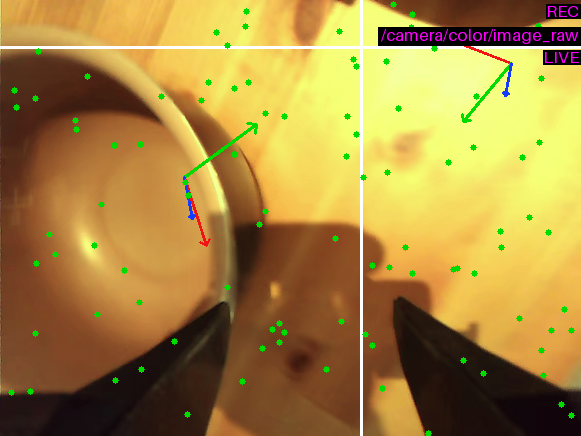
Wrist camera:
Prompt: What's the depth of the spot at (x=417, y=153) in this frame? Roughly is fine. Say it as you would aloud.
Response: Ten inches.

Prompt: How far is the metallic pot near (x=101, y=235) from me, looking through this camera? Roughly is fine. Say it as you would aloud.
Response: Eleven inches.

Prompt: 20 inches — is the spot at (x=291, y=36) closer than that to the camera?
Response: Yes.

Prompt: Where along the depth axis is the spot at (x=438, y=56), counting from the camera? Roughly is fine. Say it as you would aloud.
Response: Nine inches.

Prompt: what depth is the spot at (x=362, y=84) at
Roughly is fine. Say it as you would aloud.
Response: Ten inches.

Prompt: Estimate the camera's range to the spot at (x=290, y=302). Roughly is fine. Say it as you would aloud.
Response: Eleven inches.

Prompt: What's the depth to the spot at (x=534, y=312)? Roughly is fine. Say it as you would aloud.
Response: Ten inches.

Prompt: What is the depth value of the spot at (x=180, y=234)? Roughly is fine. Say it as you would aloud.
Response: Eleven inches.

